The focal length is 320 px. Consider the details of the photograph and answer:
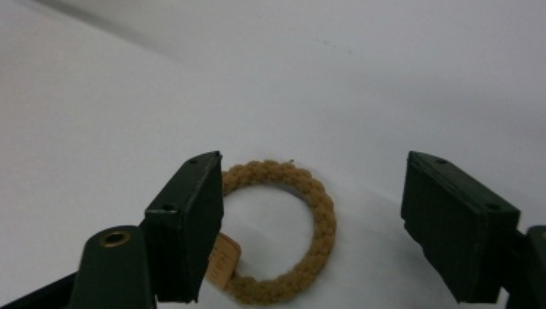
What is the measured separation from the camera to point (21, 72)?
0.201 metres

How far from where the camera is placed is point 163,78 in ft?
0.587

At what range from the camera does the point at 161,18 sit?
20.9 cm

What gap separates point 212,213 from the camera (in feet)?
0.285

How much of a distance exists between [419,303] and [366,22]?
0.144 meters

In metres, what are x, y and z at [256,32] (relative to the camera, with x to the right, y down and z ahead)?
(-0.009, -0.071, 0.187)

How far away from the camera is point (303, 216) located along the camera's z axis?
124 millimetres

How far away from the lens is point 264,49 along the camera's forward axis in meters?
0.179

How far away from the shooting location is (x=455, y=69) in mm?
150

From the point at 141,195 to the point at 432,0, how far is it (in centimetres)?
18.7

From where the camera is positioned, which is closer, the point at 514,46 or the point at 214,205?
the point at 214,205

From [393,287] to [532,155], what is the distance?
79mm

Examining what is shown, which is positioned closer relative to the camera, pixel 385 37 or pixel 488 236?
pixel 488 236

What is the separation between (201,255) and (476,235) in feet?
0.201

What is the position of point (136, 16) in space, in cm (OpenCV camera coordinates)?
(-9.1, -9.2, 21.5)

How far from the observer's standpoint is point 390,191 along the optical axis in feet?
0.407

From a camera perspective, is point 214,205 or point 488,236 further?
point 214,205

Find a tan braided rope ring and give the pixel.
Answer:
(321,213)
